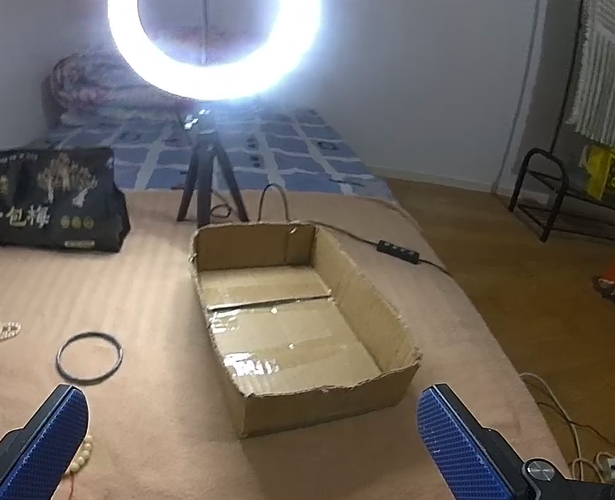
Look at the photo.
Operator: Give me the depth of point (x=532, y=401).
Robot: Depth: 38.9 cm.
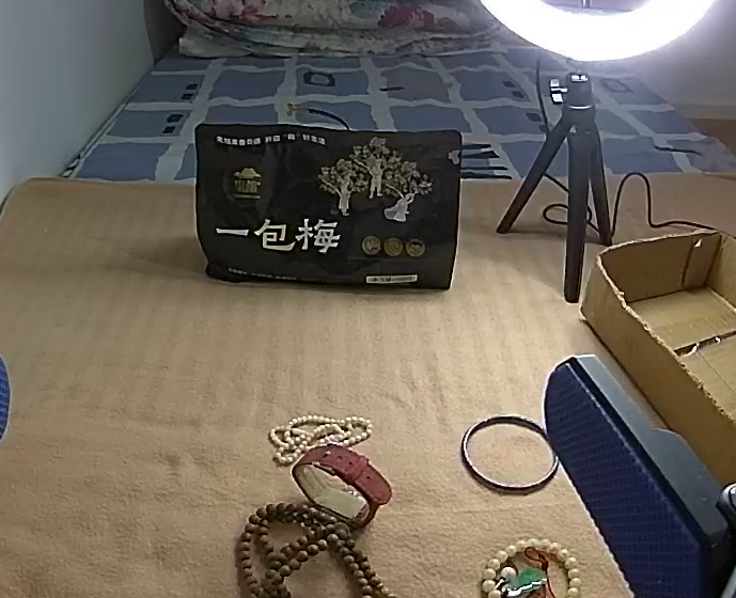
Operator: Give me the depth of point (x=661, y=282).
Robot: Depth: 59.5 cm.
